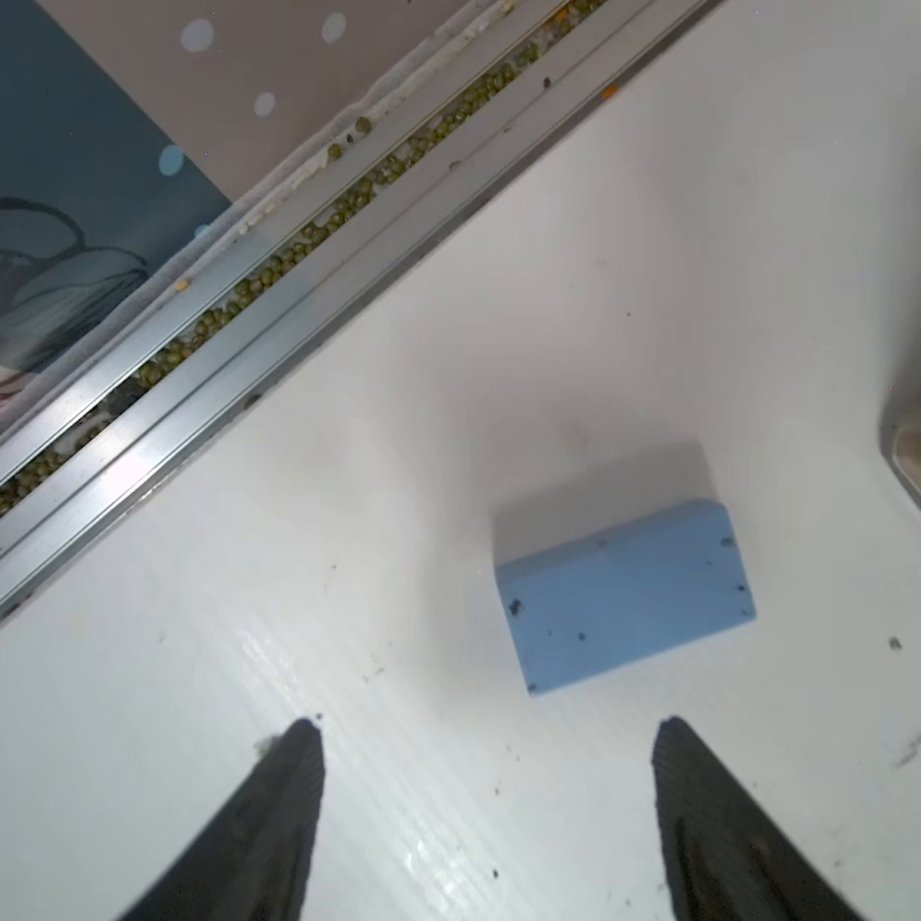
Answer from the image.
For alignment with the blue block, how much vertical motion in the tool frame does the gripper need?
0.2cm up
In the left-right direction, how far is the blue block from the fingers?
3.9cm right
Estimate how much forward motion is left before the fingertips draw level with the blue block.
3.8cm
